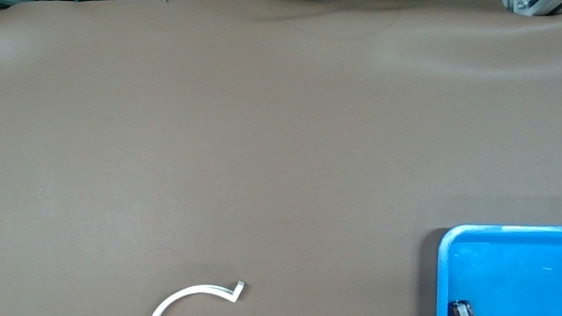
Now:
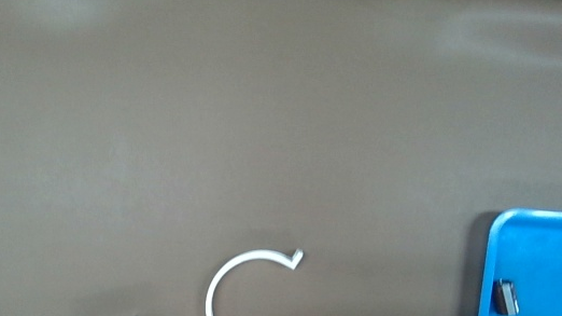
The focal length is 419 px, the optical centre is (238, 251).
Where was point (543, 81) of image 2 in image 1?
[479, 93]
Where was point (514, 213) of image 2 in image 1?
[463, 228]
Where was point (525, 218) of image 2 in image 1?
[476, 233]
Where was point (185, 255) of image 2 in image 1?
[122, 294]
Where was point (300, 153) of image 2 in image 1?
[235, 181]
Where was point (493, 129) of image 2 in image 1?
[434, 144]
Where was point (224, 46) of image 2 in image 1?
[150, 77]
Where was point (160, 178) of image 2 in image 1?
[92, 215]
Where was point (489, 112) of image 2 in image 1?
[428, 127]
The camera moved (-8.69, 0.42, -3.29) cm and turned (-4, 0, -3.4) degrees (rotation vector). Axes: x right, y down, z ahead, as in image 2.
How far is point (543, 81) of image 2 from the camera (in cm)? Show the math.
Same point in image 1: (479, 93)
Lens distortion: small
Corrected for the turn = (479, 93) rotated by (4, 0, 3.4) degrees = (496, 74)
Shift in x = 496 - 543 = -47 px
Pixels from centre = 496 - 238 = 258 px
Depth = (focal length · move right - pixels from centre · move ahead) / shift = (419 · (-8.69) - 258 · (-3.29)) / (-47) = (-3641.11 - (-848.82)) / (-47) = -2792.29 / (-47) = 59.4 cm
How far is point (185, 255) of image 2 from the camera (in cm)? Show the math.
Same point in image 1: (122, 294)
Lens distortion: small
Corrected for the turn = (122, 294) rotated by (4, 0, 3.4) degrees = (121, 258)
Shift in x = 121 - 185 = -64 px
Pixels from centre = 121 - 238 = -117 px
Depth = (focal length · move right - pixels from centre · move ahead) / shift = (419 · (-8.69) - (-117) · (-3.29)) / (-64) = (-3641.11 - 384.93) / (-64) = -4026.04 / (-64) = 62.9 cm
